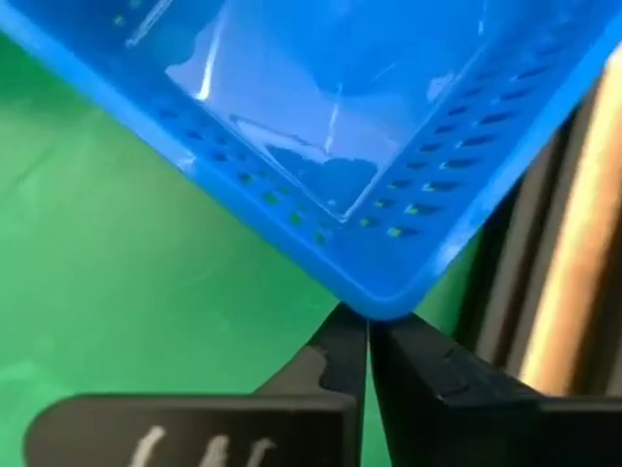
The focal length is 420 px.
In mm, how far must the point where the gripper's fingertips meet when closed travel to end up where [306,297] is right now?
49

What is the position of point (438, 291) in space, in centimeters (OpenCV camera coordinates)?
(4.9, 2.2, 16.0)

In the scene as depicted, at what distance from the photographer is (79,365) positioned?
0.149 meters

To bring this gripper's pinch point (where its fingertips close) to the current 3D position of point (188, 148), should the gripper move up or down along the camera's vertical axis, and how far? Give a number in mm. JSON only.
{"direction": "up", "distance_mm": 36}

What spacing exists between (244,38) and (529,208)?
0.119 metres

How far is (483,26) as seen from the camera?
0.494 feet

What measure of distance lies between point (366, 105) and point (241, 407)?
13.4 centimetres

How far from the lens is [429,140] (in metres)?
0.137

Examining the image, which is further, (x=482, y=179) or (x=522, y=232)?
(x=522, y=232)

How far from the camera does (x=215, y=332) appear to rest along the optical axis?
153mm

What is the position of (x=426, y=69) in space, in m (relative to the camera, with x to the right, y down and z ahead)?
(0.043, -0.060, 0.151)

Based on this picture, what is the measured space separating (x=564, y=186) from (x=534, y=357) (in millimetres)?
66

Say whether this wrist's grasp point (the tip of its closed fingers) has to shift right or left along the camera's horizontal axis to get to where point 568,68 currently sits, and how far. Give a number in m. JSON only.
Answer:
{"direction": "right", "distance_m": 0.045}

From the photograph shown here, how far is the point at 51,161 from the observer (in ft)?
0.483

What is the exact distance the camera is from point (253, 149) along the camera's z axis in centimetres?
14.8

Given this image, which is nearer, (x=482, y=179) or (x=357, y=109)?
(x=482, y=179)

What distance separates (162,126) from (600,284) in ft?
0.550

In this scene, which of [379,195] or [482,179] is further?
[379,195]

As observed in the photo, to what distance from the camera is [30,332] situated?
0.148 metres

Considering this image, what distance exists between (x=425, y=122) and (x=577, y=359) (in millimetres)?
111

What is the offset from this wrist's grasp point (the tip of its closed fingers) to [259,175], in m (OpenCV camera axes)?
(-0.030, -0.036, 0.019)

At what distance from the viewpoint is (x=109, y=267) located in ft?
0.489

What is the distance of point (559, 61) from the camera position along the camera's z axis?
0.324 ft

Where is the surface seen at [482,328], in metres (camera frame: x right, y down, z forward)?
(0.063, 0.035, 0.150)

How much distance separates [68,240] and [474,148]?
0.447 ft
